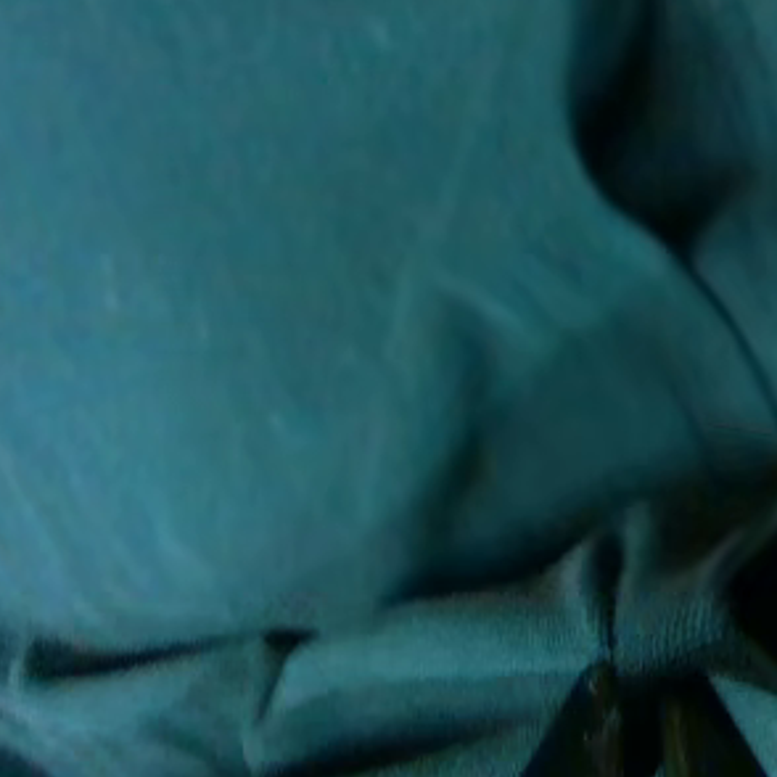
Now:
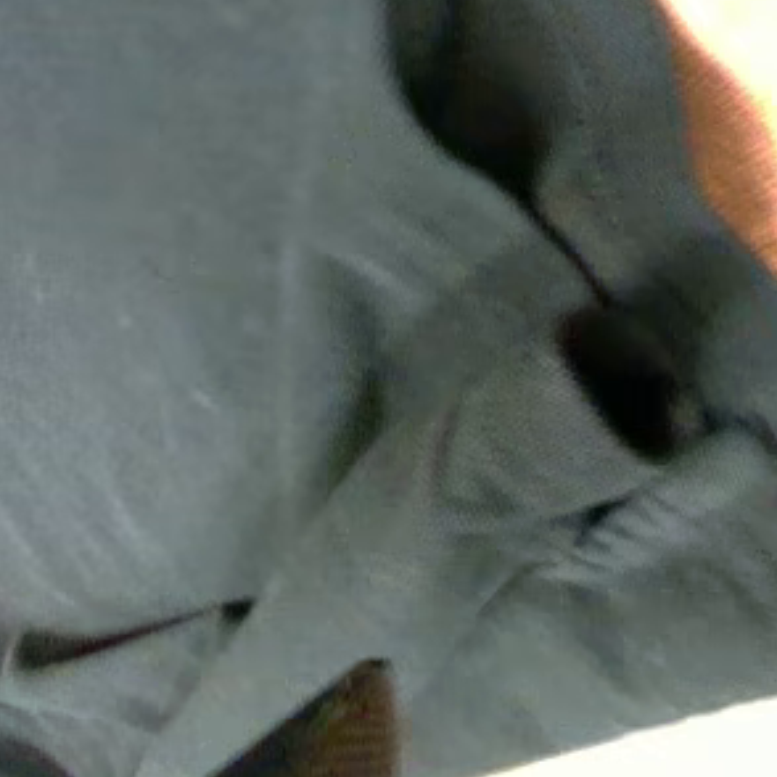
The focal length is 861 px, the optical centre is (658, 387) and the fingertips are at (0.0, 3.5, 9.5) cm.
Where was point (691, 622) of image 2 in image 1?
out of view
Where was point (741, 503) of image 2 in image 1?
out of view
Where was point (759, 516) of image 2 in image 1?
out of view
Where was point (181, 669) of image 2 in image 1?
[212, 696]
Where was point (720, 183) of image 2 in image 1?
out of view
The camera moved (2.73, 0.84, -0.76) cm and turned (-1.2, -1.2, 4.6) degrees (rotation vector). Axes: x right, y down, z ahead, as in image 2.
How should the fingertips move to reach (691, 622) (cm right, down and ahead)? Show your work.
Same point in image 1: out of view, so can't triangulate
Estimated depth ≈ 15.9 cm
Right of the camera = (x − centre x) × depth / focal length = (691 − 658) × 15.9 / 861 = 0.6 cm
Down from the camera = (y − centre y) × depth / focal length = (622 − 387) × 15.9 / 861 = 4.3 cm
Offset = (right, down, depth) − fingertips = (0.6, 4.3, 15.9) − (0.0, 3.5, 9.5) = (0.6, 0.8, 6.4) cm
Between the fingers? no
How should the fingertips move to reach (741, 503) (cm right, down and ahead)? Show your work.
Same point in image 1: out of view, so can't triangulate
Estimated depth ≈ 14.7 cm
Right of the camera = (x − centre x) × depth / focal length = (741 − 658) × 14.7 / 861 = 1.4 cm
Down from the camera = (y − centre y) × depth / focal length = (503 − 387) × 14.7 / 861 = 2.0 cm
Offset = (right, down, depth) − fingertips = (1.4, 2.0, 14.7) − (0.0, 3.5, 9.5) = (1.4, -1.5, 5.2) cm
Between the fingers? no
